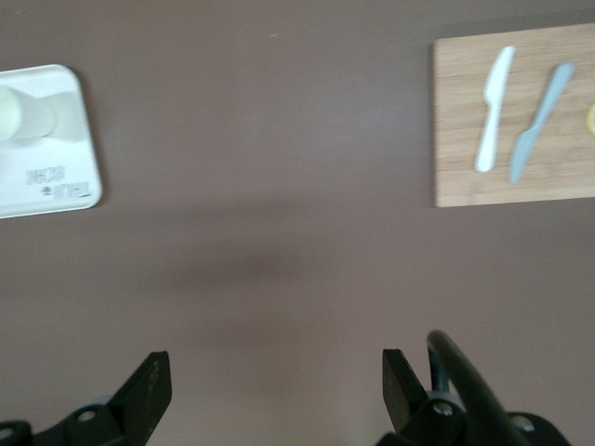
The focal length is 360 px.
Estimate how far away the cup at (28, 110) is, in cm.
54.9
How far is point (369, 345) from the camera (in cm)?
60.3
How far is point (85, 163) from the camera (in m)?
0.57
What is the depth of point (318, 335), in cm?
60.5
